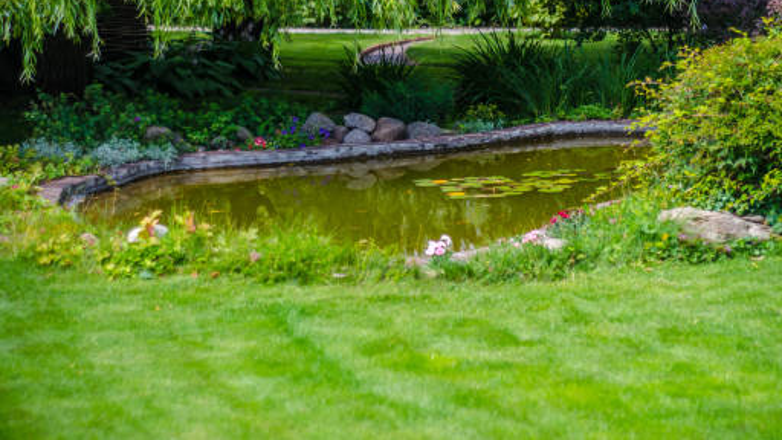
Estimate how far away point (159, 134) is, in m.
9.484
